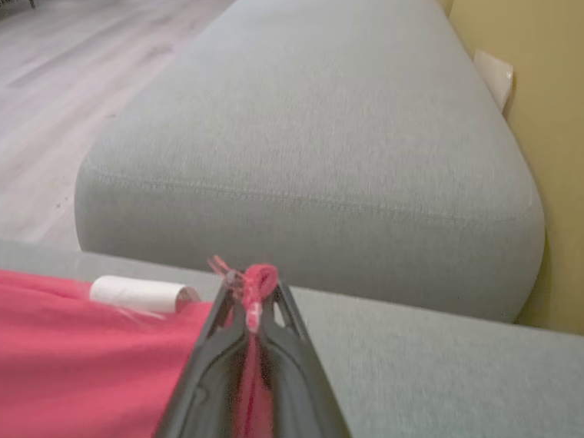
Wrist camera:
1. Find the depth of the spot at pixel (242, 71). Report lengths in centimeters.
57.4 cm
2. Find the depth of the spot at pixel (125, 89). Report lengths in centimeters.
143.0 cm
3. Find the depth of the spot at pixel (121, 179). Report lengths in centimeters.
42.3 cm
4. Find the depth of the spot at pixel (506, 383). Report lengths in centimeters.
22.0 cm
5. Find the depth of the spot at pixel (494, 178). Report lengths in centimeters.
43.4 cm
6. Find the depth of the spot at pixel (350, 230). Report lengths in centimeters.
40.4 cm
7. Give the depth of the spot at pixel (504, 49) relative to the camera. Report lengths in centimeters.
70.6 cm
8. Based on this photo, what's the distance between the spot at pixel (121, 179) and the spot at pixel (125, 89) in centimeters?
118.9 cm
